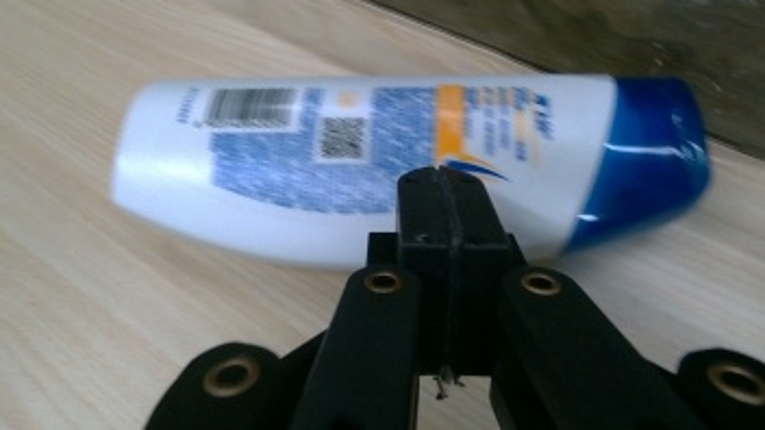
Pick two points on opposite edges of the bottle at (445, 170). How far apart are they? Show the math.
True size ~ 16.8 cm
Opposite edges: (113, 176), (709, 166)
Apparent size = sqrt((709 - 113)**2 + (176 - 166)**2) = 596 px
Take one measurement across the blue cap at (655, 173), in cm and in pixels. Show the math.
True size ~ 2.8 cm
Opposite edges: (603, 158), (703, 188)
Apparent size = sqrt((703 - 603)**2 + (188 - 158)**2) = 104 px
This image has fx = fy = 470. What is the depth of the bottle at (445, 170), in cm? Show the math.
Depth = focal length * true size / apparent size = 470 * 16.8 / 596 = 13.2 cm
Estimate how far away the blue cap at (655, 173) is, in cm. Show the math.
Depth = focal length * true size / apparent size = 470 * 2.8 / 104 = 12.7 cm
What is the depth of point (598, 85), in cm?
13.4
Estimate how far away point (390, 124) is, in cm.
13.3
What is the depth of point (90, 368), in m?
0.146
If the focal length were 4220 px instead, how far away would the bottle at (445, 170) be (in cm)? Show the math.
Depth = focal length * true size / apparent size = 4220 * 16.8 / 596 = 119.0 cm
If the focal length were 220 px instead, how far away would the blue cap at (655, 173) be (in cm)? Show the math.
Depth = focal length * true size / apparent size = 220 * 2.8 / 104 = 5.9 cm
